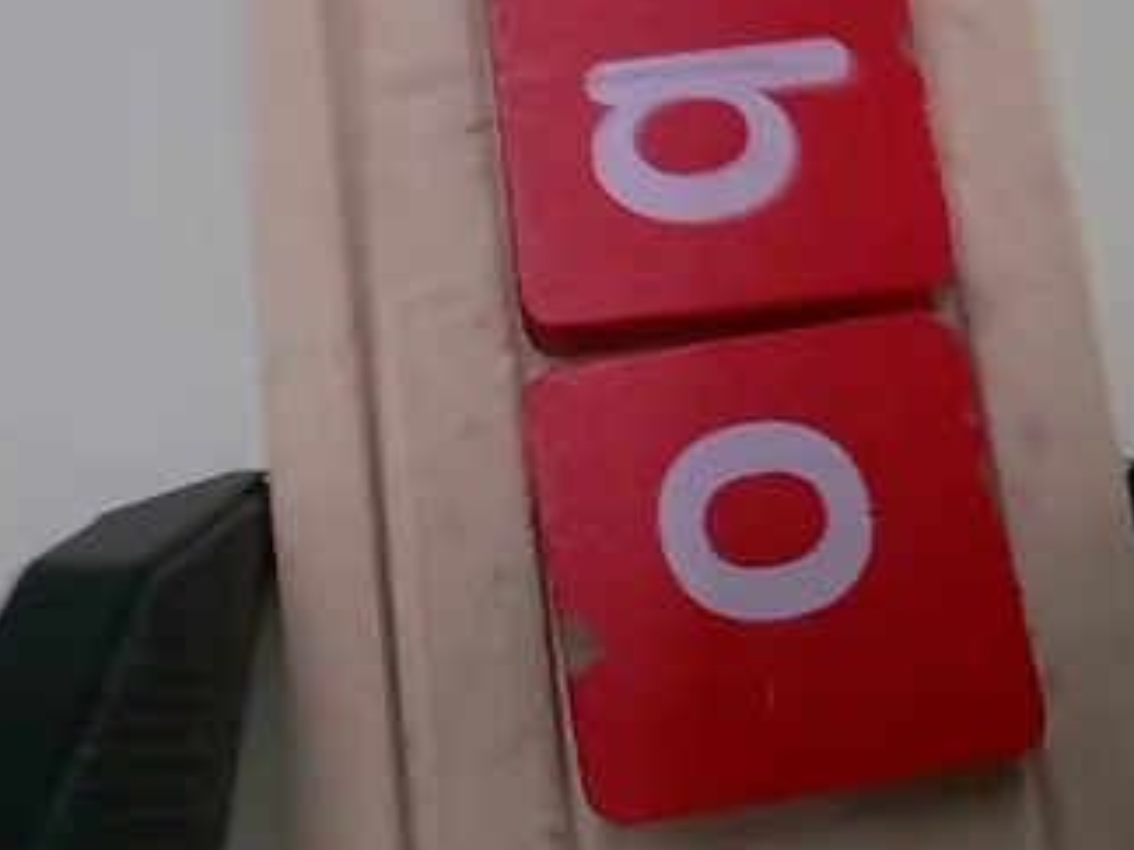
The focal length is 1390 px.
1. 0.05 m wide hole, the red block at column 792, row 620 pass or not
yes
2. Guess how far the red block at column 792, row 620 is from the lens. Roughly is fine. Reply in plain English.
Along the camera's viewing axis, the red block at column 792, row 620 is 0.09 m out.
